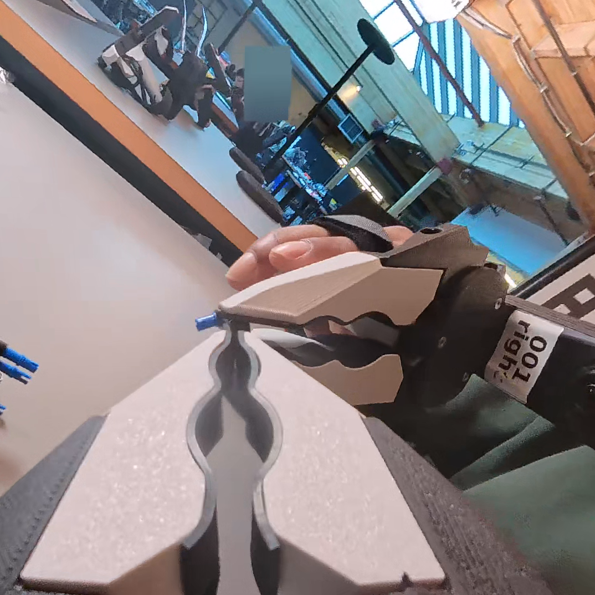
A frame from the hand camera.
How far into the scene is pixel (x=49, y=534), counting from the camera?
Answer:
2.3 in
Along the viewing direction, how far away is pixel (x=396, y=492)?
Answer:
3.0 in
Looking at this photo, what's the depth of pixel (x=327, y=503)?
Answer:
2.9 in
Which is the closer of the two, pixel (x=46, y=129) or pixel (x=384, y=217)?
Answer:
pixel (x=46, y=129)
